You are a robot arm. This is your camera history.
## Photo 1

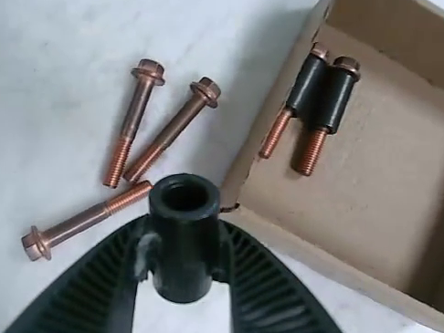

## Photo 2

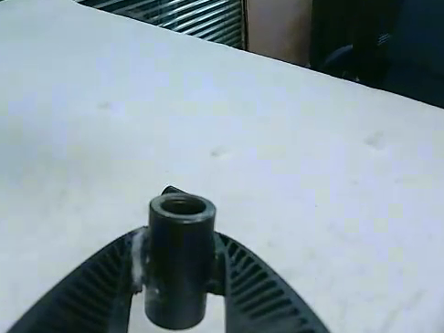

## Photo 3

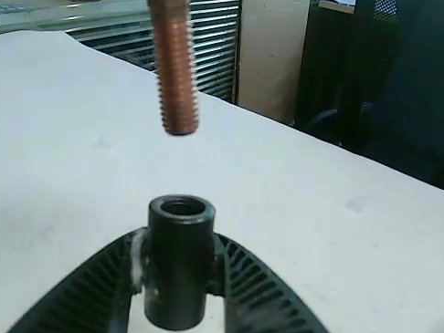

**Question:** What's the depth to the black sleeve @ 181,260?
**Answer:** Approx. 0.122 m

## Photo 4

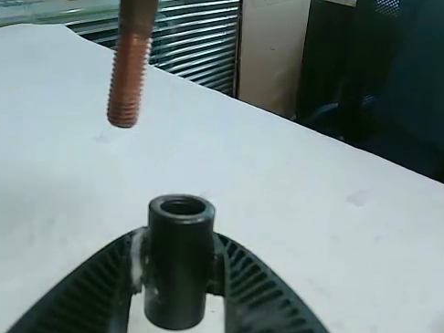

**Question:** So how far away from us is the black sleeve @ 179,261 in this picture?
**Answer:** Approx. 0.123 m

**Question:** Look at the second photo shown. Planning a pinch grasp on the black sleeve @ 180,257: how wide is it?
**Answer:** Approx. 0.023 m

